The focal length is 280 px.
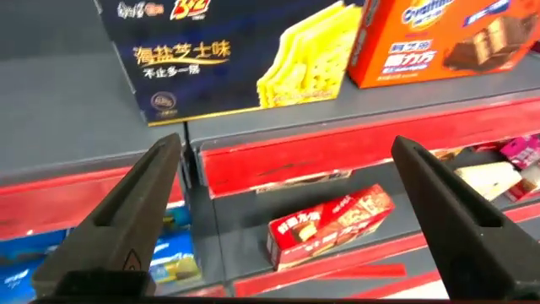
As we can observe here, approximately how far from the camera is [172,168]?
0.370 feet

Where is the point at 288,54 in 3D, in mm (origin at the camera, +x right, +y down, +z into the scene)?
(15, -68, 193)

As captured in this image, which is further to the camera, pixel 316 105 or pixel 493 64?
pixel 493 64

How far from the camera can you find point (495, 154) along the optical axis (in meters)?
0.702

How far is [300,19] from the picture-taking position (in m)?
0.175

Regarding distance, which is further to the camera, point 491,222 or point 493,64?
point 493,64

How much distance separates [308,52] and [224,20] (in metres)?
0.063

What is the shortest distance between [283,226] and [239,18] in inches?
14.47

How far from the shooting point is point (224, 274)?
1.680ft

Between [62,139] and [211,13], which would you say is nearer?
[211,13]

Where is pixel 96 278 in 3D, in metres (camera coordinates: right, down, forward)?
(-0.038, 0.028, 0.061)

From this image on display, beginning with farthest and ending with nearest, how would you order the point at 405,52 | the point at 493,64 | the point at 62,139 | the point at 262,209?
the point at 262,209, the point at 493,64, the point at 405,52, the point at 62,139

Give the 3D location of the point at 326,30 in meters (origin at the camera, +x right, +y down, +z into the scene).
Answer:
(0.039, -0.081, 0.186)

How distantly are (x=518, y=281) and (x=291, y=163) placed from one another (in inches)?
6.46

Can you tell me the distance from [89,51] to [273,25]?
7.70 inches

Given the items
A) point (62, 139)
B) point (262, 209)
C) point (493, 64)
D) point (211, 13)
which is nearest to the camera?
point (211, 13)

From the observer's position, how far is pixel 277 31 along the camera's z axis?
0.178 meters

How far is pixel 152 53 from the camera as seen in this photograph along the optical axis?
0.169m

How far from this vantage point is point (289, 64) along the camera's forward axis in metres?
0.199

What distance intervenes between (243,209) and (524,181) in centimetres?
66.4

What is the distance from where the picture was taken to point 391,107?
0.776ft

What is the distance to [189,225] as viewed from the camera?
0.542 metres
